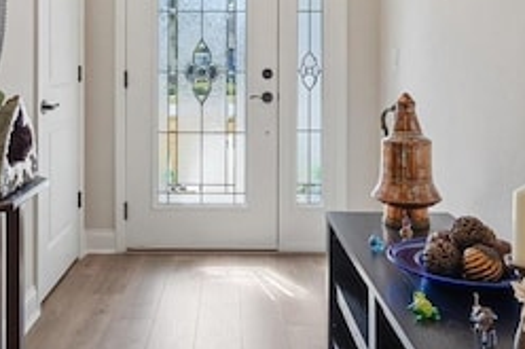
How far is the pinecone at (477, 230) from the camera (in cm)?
153.2
